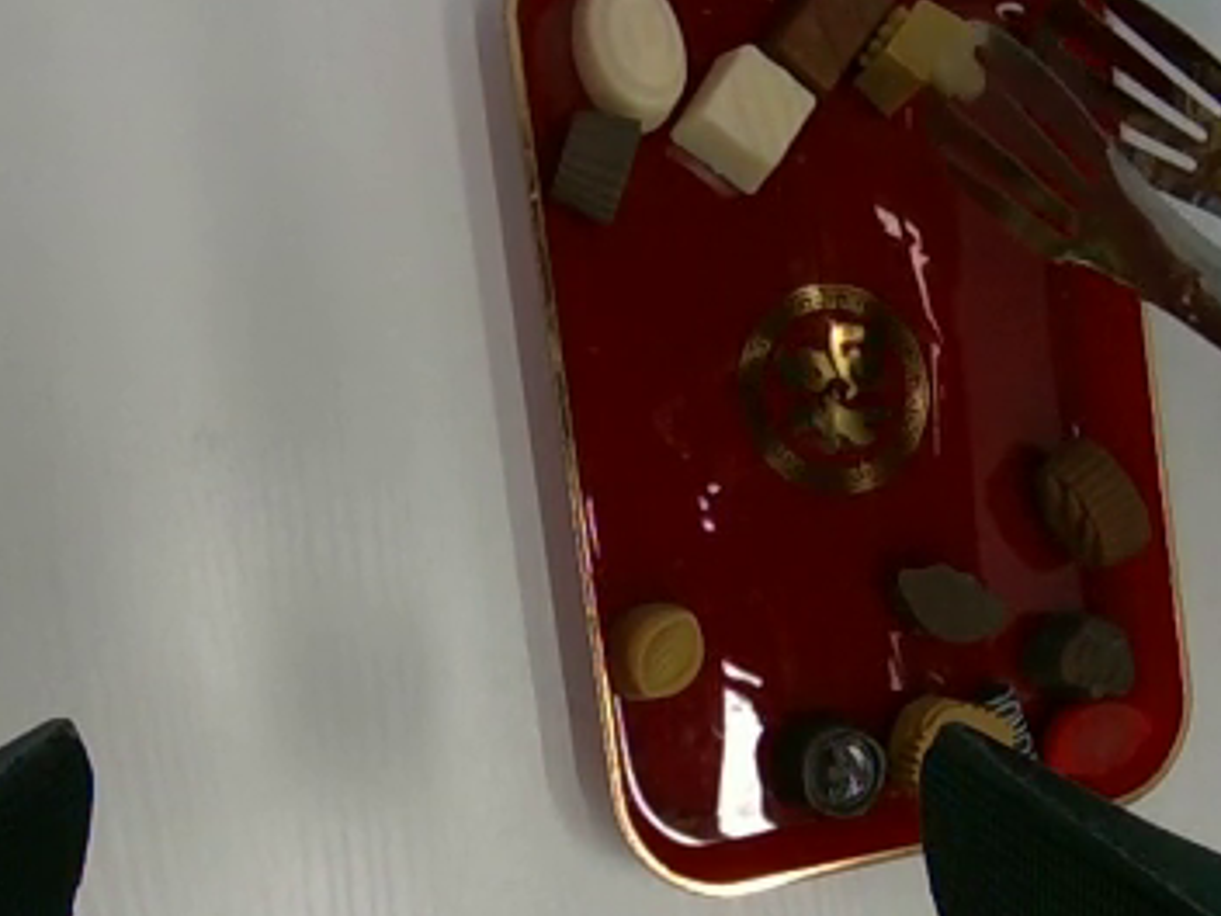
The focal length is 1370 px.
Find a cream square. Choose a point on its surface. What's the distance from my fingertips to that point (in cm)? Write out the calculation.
Where the fingertips would meet: pixel (503, 768), depth ~ 14.9 cm
Cream square: pixel (744, 123), depth ~ 33.3 cm
Forward = object depth - fingertip depth = 33.3 - 14.9 = 18.4 cm
Right of the fingertips ~ 5.5 cm
Down from the fingertips ~ -13.5 cm
Total distance = sqrt(forward**2 + right**2 + down**2) = sqrt(18.4**2 + 5.5**2 + (-13.5)**2) = 23.5 cm
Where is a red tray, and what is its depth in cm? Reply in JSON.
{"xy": [719, 508], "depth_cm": 34.8}
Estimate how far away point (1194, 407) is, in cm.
38.9
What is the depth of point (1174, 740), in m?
0.365
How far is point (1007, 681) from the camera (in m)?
0.368
